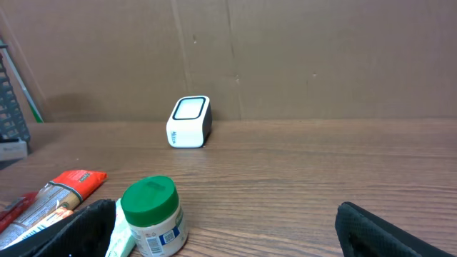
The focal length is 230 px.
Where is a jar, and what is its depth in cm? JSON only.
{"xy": [150, 200], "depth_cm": 26.7}
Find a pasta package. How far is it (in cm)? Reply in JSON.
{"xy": [67, 190], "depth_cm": 39.6}
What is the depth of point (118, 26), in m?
0.642
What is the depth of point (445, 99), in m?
0.496
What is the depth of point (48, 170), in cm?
53.6
